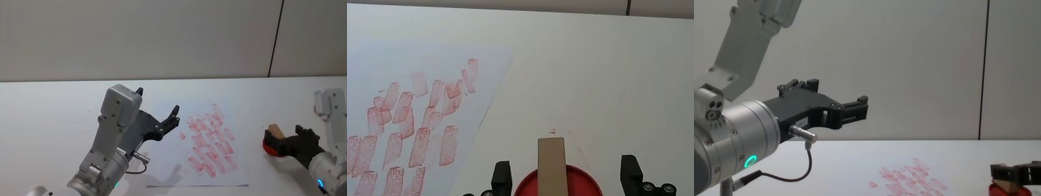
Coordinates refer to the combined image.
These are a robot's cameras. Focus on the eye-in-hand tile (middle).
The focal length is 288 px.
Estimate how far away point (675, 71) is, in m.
0.30
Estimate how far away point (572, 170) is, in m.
0.22
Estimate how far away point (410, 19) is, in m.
0.39
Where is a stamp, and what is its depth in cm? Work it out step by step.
Location: (553, 178)
Opposite edges: (538, 180), (566, 178)
Size in pixels = sqrt((566 - 538)^2 + (180 - 178)^2) = 28 px
Actual size: about 1.7 cm
Distance from the camera = focal length * actual size / size in pixels = 288 * 1.7 / 28 = 17.5 cm
